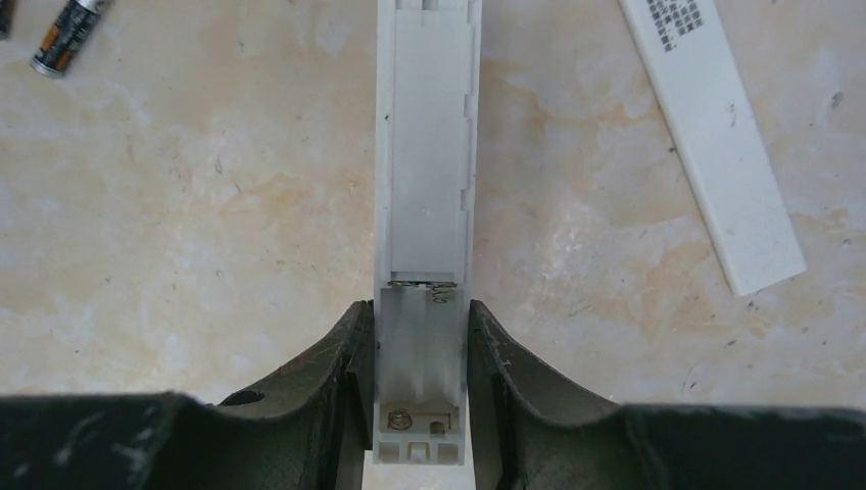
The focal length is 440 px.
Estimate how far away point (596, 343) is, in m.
0.19
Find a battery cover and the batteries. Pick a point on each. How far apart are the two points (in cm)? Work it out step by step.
Battery cover: at (715, 133), depth ≈ 16.7 cm
Batteries: at (63, 36), depth ≈ 17.1 cm
Offset in the image plane ≈ 25.6 cm
Depth offset = 17.1 - 16.7 = 0.4 cm
Distance = sqrt(offset in the image plane^2 + depth offset^2) = sqrt(25.6^2 + 0.4^2) = 25.6 cm
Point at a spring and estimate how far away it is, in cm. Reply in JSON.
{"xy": [441, 293], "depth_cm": 13.0}
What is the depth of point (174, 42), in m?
0.17
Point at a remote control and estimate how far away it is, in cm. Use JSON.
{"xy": [426, 153], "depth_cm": 12.2}
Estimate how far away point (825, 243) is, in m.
0.17
